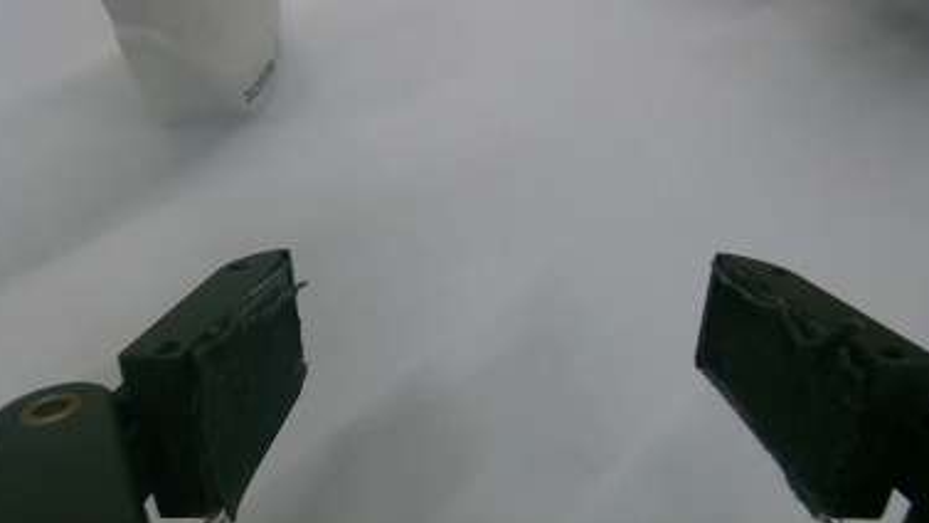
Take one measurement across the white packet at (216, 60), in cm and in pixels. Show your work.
True span ≈ 4.5 cm
Edge pixels: (126, 60), (272, 60)
Apparent span = 272 - 126 = 146 px
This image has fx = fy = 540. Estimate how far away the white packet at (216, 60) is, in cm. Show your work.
Distance = focal length · true span / apparent span = 540 · 4.5 / 146 = 16.6 cm
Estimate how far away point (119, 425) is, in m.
0.065
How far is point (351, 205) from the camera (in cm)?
17.3
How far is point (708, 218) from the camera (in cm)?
19.1
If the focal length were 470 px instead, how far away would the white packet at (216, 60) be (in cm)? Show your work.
Distance = focal length · true span / apparent span = 470 · 4.5 / 146 = 14.5 cm
